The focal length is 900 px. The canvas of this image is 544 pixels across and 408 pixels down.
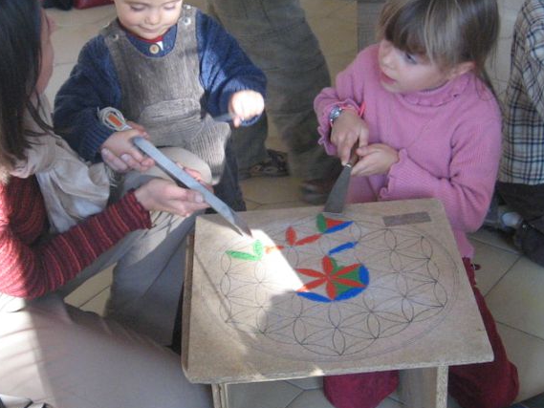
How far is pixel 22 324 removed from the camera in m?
1.36

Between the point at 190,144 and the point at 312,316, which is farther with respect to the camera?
the point at 190,144

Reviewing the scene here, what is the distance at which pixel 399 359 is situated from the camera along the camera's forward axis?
109 cm

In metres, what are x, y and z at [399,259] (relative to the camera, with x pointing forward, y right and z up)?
(1.26, 0.18, -0.08)

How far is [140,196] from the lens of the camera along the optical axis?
4.45 feet

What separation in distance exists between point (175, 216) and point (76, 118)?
0.23m

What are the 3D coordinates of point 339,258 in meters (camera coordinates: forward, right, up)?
(1.27, 0.10, -0.08)

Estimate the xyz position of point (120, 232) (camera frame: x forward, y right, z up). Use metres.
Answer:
(1.36, -0.23, -0.04)

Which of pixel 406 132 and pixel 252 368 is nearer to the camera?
pixel 252 368

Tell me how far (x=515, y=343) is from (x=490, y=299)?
0.13 meters

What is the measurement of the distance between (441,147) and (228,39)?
1.38 feet

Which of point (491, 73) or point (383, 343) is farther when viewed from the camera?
point (491, 73)

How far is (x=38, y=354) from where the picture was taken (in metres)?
1.35

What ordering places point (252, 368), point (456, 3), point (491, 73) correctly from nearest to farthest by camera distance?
point (252, 368) → point (456, 3) → point (491, 73)

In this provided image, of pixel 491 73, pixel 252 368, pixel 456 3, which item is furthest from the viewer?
pixel 491 73

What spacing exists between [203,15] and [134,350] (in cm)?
59

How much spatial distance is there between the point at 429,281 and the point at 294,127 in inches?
37.6

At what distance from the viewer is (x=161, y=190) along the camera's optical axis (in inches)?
53.0

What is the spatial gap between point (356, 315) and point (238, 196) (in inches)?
23.7

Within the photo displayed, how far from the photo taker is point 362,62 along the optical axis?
61.1 inches

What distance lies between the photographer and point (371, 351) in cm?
111

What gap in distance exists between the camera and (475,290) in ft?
5.07

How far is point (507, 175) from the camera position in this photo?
184cm
